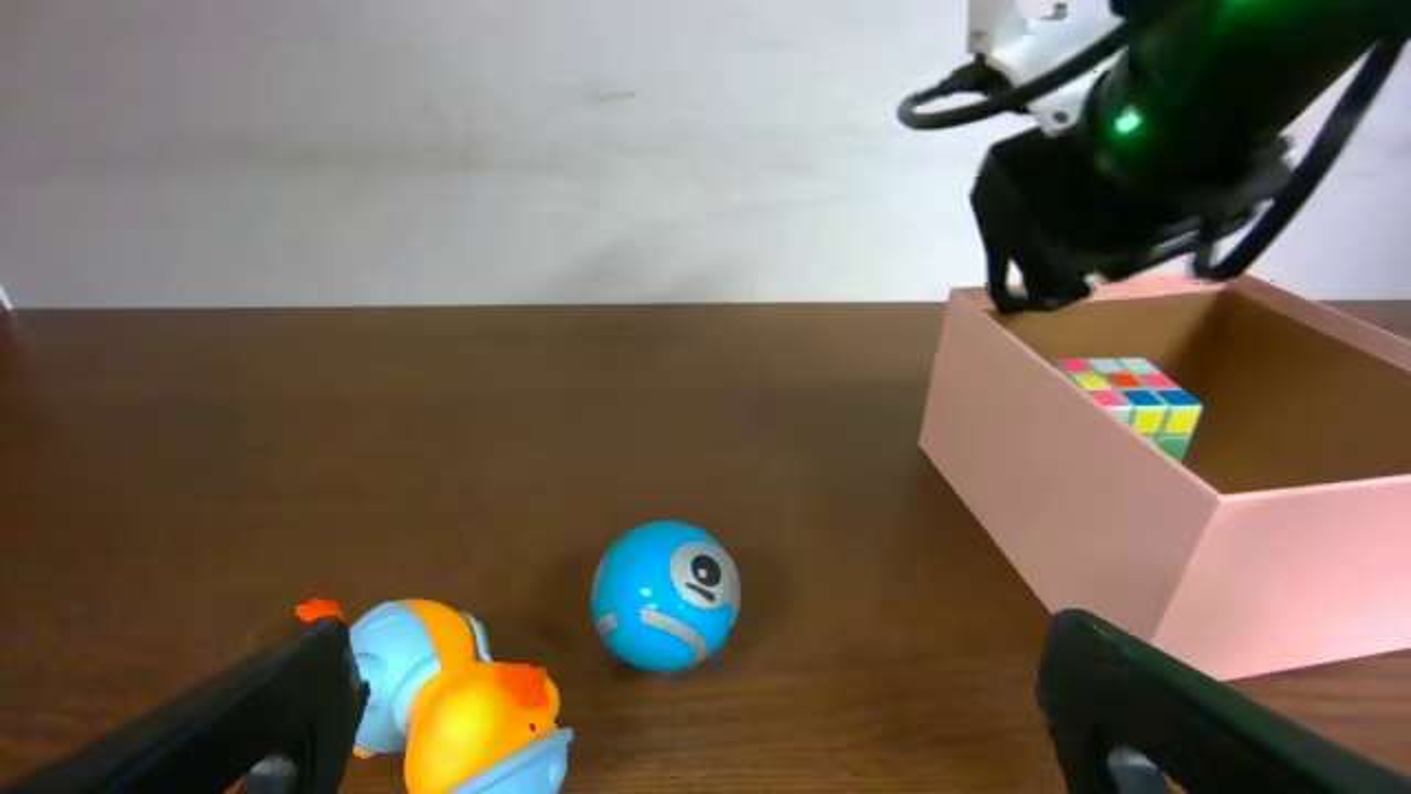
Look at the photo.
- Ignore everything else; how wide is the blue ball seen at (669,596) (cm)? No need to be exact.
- 6 cm
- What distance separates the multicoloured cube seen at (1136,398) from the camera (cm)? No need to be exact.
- 37 cm
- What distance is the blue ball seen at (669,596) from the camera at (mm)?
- 259 mm
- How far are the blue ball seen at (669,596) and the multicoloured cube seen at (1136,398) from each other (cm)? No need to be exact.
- 27 cm
